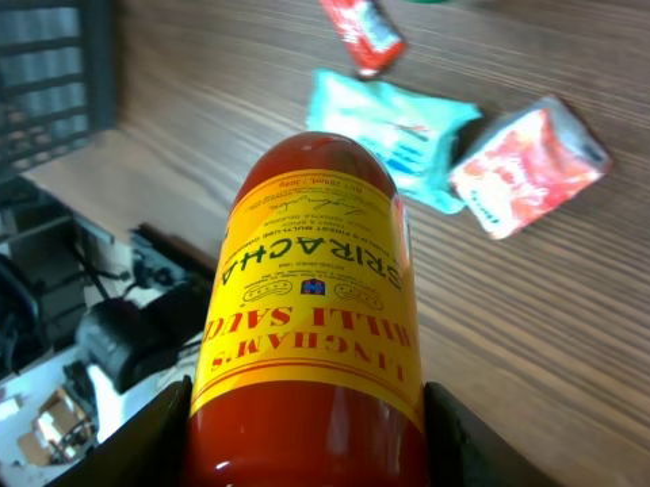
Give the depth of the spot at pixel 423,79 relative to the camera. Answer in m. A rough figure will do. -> 0.29 m
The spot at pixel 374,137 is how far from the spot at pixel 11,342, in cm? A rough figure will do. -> 235 cm
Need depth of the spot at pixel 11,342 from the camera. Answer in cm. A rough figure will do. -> 201 cm
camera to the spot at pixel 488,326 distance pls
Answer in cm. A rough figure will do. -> 34 cm
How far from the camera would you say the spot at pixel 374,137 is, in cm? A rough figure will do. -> 31 cm
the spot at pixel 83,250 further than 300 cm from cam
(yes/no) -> No
